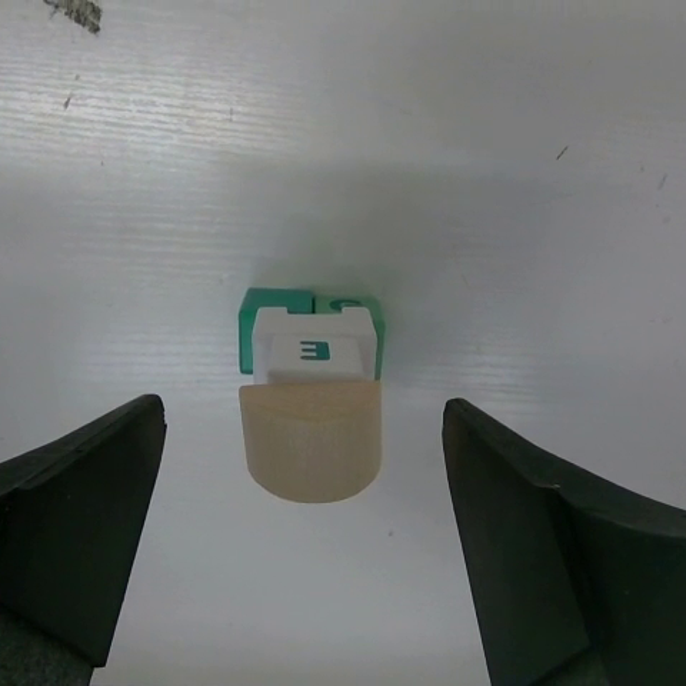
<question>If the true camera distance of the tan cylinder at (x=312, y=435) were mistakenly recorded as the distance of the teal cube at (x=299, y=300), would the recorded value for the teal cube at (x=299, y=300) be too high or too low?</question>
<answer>too low</answer>
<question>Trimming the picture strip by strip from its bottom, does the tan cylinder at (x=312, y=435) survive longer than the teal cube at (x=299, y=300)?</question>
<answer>no</answer>
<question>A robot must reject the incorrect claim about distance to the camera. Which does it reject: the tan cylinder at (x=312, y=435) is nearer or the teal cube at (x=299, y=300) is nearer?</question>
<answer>the teal cube is nearer</answer>
